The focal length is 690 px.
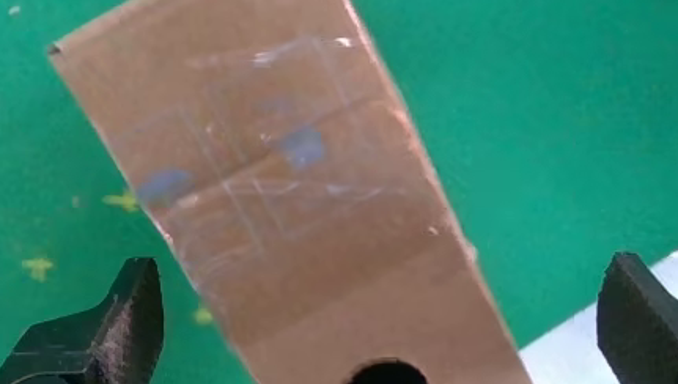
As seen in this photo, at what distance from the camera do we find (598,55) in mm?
401

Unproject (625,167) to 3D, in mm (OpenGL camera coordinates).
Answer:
(175, 14, -421)

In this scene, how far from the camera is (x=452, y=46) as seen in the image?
382mm

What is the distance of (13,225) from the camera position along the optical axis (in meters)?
0.358

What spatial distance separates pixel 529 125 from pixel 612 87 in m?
0.055

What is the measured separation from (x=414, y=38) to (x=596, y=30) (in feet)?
0.356

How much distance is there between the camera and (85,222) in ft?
1.196

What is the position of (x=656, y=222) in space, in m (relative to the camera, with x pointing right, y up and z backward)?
(0.202, -0.020, -0.435)

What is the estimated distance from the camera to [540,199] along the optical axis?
41.4cm

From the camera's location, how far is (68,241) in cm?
36.5

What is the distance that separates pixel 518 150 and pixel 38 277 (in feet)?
0.917

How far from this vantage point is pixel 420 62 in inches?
14.95

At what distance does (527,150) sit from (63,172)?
0.851 ft

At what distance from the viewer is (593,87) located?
1.328ft

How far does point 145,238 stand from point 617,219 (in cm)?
28.5

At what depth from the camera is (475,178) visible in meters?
0.402

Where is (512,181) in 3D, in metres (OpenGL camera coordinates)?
(0.102, 0.005, -0.408)
